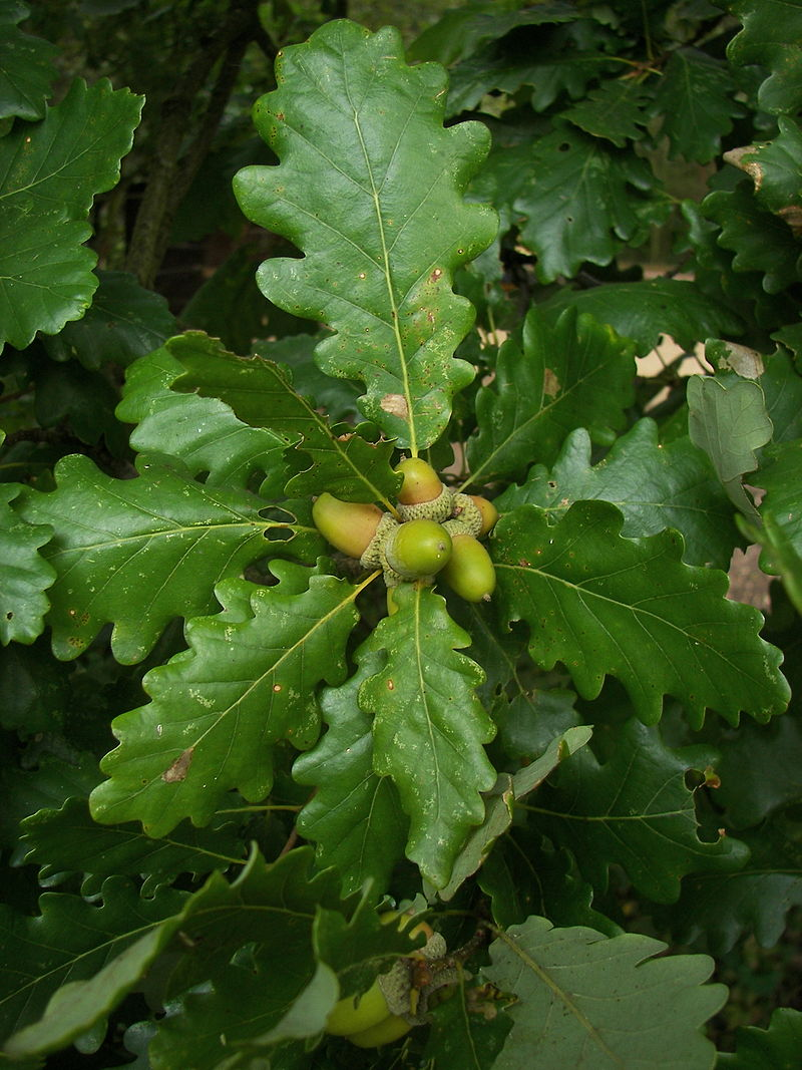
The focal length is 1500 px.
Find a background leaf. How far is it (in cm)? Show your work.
Position in the image: (372, 221)
Endpoints: (334, 25), (414, 451)
Apparent size = √((414 - 334)² + (451 - 25)²) = 433 px
True size ≈ 11.1 cm
Distance from the camera = focal length × true size / apparent size = 1500 × 11.1 / 433 = 38.5 cm
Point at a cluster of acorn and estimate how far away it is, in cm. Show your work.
Position in the image: (417, 533)
Endpoints: (313, 510), (487, 554)
Apparent size = √((487 - 313)² + (554 - 510)²) = 179 px
True size ≈ 4.5 cm
Distance from the camera = focal length × true size / apparent size = 1500 × 4.5 / 179 = 37.7 cm
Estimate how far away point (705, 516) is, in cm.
39.1
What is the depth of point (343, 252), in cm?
38.2
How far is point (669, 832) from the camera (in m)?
0.386
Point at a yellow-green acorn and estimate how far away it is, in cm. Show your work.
Position in the image: (346, 523)
Endpoints: (313, 505), (372, 537)
Apparent size = √((372 - 313)² + (537 - 505)²) = 67 px
True size ≈ 1.7 cm
Distance from the camera = focal length × true size / apparent size = 1500 × 1.7 / 67 = 38.1 cm
